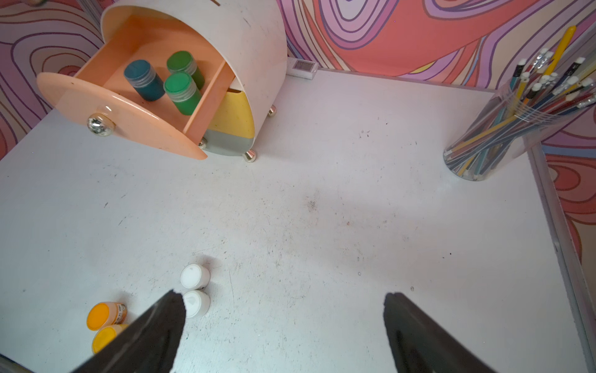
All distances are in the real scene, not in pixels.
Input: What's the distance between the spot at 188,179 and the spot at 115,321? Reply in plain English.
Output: The actual distance between the spot at 188,179 and the spot at 115,321 is close to 24 cm.
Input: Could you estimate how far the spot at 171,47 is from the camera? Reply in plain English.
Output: The spot at 171,47 has a depth from the camera of 32 cm.
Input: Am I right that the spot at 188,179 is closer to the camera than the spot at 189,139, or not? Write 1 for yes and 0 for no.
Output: 0
